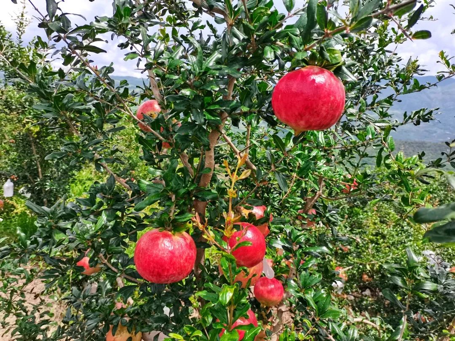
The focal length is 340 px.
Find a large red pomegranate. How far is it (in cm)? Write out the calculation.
Position in the image: (309, 99)
Endpoints: (271, 104), (344, 95)
Span in pixels = √((344 - 271)² + (104 - 95)²) = 74 px
Real span ≈ 9.8 cm
Distance = focal length × real span / span in pixels = 340 × 9.8 / 74 = 45.0 cm
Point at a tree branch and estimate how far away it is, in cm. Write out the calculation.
Position in the image: (238, 152)
Endpoints: (222, 134), (255, 170)
Span in pixels = √((255 - 222)² + (170 - 134)²) = 49 px
Real span ≈ 9.0 cm
Distance = focal length × real span / span in pixels = 340 × 9.0 / 49 = 62.4 cm
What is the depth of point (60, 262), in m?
0.751
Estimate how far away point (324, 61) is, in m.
0.471
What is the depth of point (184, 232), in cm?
58.7
